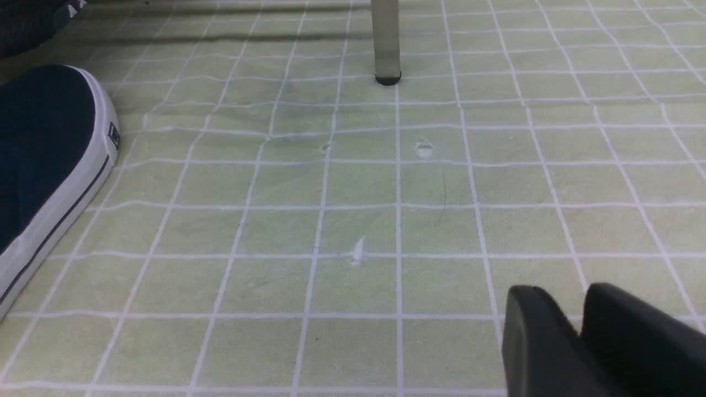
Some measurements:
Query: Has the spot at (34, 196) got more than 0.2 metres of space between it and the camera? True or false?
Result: True.
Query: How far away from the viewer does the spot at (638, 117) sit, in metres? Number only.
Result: 0.359
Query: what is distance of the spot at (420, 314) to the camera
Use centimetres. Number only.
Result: 25.4
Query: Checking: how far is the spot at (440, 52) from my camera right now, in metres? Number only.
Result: 0.458
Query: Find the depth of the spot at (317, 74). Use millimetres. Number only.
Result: 453
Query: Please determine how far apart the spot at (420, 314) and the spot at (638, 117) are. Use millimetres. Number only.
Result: 230
